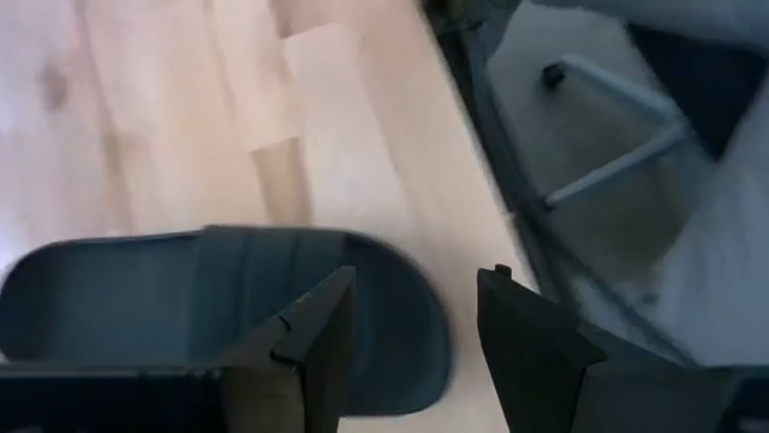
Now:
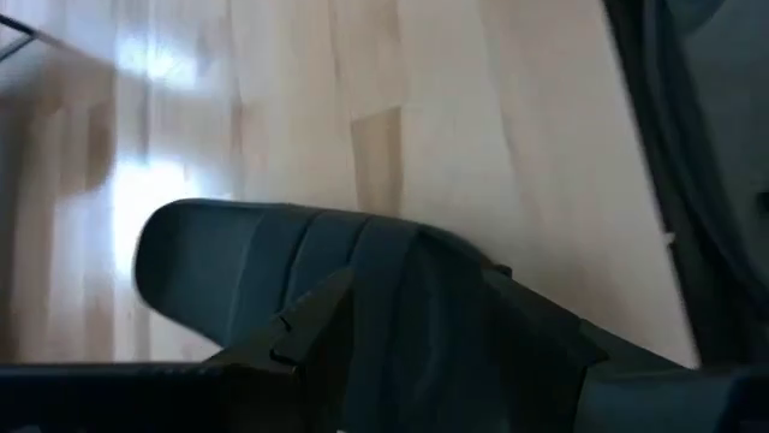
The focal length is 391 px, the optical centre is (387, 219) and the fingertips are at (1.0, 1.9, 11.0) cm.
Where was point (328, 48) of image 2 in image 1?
[218, 85]
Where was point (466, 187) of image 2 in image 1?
[367, 197]
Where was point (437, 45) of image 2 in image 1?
[325, 88]
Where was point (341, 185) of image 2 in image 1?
[248, 206]
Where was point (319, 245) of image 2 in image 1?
[265, 263]
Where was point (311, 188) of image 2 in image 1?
[216, 211]
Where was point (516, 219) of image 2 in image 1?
[408, 219]
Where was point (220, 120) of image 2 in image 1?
[90, 153]
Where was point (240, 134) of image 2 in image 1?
[119, 165]
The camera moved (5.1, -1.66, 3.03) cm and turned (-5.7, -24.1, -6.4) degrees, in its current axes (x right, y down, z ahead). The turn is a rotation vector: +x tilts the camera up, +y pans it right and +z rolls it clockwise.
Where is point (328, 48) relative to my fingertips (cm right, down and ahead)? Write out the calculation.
Match in image 1: (218, 85)
Lens distortion: small
Corrected for the turn = (218, 85) rotated by (5.7, 24.1, 6.4) degrees = (406, 43)
Parallax in x = 406 − 328 = 78 px
Pixels from centre = 406 − 387 = 19 px
Depth = (focal length × move right − pixels from centre × move ahead) ÷ parallax = (391 × 5.1 − 19 × 3.03) ÷ 78 = (1994.1 − 57.57) ÷ 78 = 1936.53 ÷ 78 = 24.8 cm
Right of the camera = (x − centre x) × depth ÷ focal length = (328 − 387) × 24.8 ÷ 391 = -3.7 cm
Down from the camera = (y − centre y) × depth ÷ focal length = (48 − 219) × 24.8 ÷ 391 = -10.8 cm
From the fingertips = (right, down, depth) − fingertips = (-3.7, -10.8, 24.8) − (1.0, 1.9, 11.0) = (-4.7, -12.7, 13.8) cm
If I closed now, would that point be between the fingertips? no
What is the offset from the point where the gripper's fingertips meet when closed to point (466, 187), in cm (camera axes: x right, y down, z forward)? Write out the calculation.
Match in image 1: (367, 197)
Lens distortion: small
Corrected for the turn = (367, 197) rotated by (5.7, 24.1, 6.4) degrees = (544, 162)
Parallax in x = 544 − 466 = 78 px
Pixels from centre = 544 − 387 = 157 px
Depth = (focal length × move right − pixels from centre × move ahead) ÷ parallax = (391 × 5.1 − 157 × 3.03) ÷ 78 = (1994.1 − 475.71) ÷ 78 = 1518.39 ÷ 78 = 19.5 cm
Right of the camera = (x − centre x) × depth ÷ focal length = (466 − 387) × 19.5 ÷ 391 = 3.9 cm
Down from the camera = (y − centre y) × depth ÷ focal length = (187 − 219) × 19.5 ÷ 391 = -1.6 cm
From the fingertips = (right, down, depth) − fingertips = (3.9, -1.6, 19.5) − (1.0, 1.9, 11.0) = (2.9, -3.5, 8.5) cm
If I closed now, would that point be between the fingertips? no
